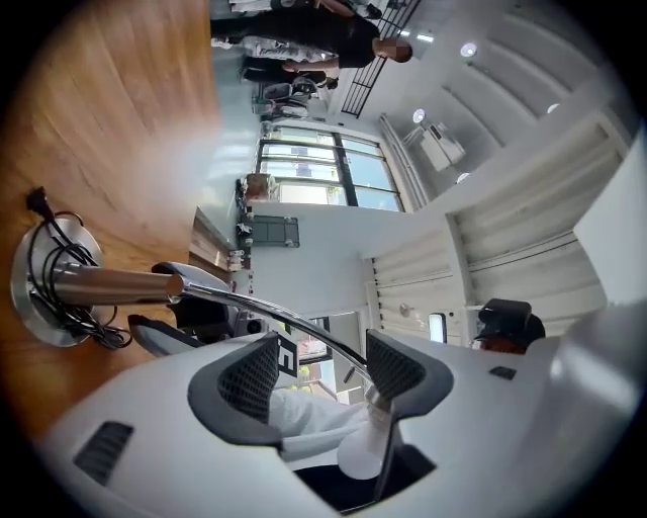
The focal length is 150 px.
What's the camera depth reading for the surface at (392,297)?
271 cm
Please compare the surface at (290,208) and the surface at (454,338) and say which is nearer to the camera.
the surface at (454,338)
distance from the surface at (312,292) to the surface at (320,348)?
124 cm
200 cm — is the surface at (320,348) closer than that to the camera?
no
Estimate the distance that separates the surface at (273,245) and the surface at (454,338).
329 cm
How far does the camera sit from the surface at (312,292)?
299 cm
